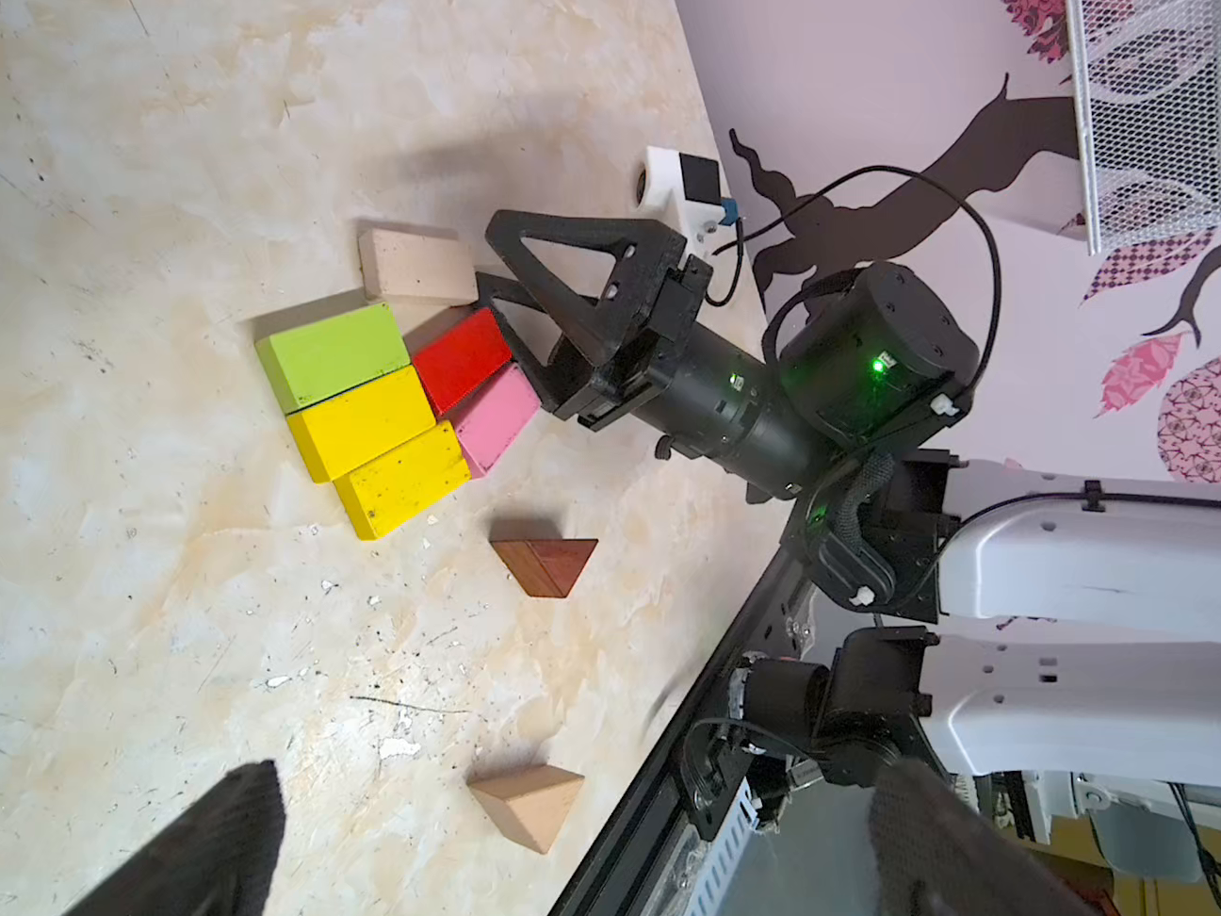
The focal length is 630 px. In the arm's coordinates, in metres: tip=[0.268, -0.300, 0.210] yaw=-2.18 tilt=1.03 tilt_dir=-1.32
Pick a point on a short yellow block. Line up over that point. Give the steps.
Short yellow block: pixel (396, 484)
Where the gripper would land: (168, 692)
Error right in the image ≈ 0.075 m
Error up in the image ≈ 0.078 m
Image right, in the arm's axes = (cos(yaw), sin(yaw)) = (cos(-2.18), sin(-2.18)) = (-0.572, -0.820)
Image up, in the arm's axes = (-sin(yaw), cos(yaw)) = (0.820, -0.572)
Move = error right · image right + error up · image up = 0.075 · (-0.572, -0.820) + 0.078 · (0.820, -0.572) = (0.021, -0.106) m
Goal = tip + move = (0.268, -0.300) + (0.021, -0.106) = (0.289, -0.406) m
Length of the move = √(0.021² + (-0.106)²) = 0.108 m
Lined up to begin with (within 0.02 m)? 0.108 ≥ 0.02, so no
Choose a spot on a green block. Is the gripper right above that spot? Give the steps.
Green block: pixel (320, 359)
Where the gripper would land: (168, 692)
Error right in the image ≈ 0.035 m
Error up in the image ≈ 0.122 m
Image right, in the arm's axes = (cos(yaw), sin(yaw)) = (cos(-2.18), sin(-2.18)) = (-0.572, -0.820)
Image up, in the arm's axes = (-sin(yaw), cos(yaw)) = (0.820, -0.572)
Move = error right · image right + error up · image up = 0.035 · (-0.572, -0.820) + 0.122 · (0.820, -0.572) = (0.080, -0.098) m
Goal = tip + move = (0.268, -0.300) + (0.080, -0.098) = (0.348, -0.398) m
Length of the move = √(0.080² + (-0.098)²) = 0.127 m
Lined up (within 0.02 m)? 0.127 ≥ 0.02, so no
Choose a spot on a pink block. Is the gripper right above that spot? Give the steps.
Pink block: pixel (490, 422)
Where the gripper would land: (168, 692)
Error right in the image ≈ 0.129 m
Error up in the image ≈ 0.116 m
Image right, in the arm's axes = (cos(yaw), sin(yaw)) = (cos(-2.18), sin(-2.18)) = (-0.572, -0.820)
Image up, in the arm's axes = (-sin(yaw), cos(yaw)) = (0.820, -0.572)
Move = error right · image right + error up · image up = 0.129 · (-0.572, -0.820) + 0.116 · (0.820, -0.572) = (0.021, -0.172) m
Goal = tip + move = (0.268, -0.300) + (0.021, -0.172) = (0.289, -0.472) m
Length of the move = √(0.021² + (-0.172)²) = 0.173 m
Lined up (within 0.02 m)? 0.173 ≥ 0.02, so no
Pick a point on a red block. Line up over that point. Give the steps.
Red block: pixel (464, 355)
Where the gripper would land: (168, 692)
Error right in the image ≈ 0.110 m
Error up in the image ≈ 0.145 m
Image right, in the arm's axes = (cos(yaw), sin(yaw)) = (cos(-2.18), sin(-2.18)) = (-0.572, -0.820)
Image up, in the arm's axes = (-sin(yaw), cos(yaw)) = (0.820, -0.572)
Move = error right · image right + error up · image up = 0.110 · (-0.572, -0.820) + 0.145 · (0.820, -0.572) = (0.056, -0.173) m
Goal = tip + move = (0.268, -0.300) + (0.056, -0.173) = (0.324, -0.473) m
Length of the move = √(0.056² + (-0.173)²) = 0.182 m
Lined up to begin with (within 0.02 m)? 0.182 ≥ 0.02, so no
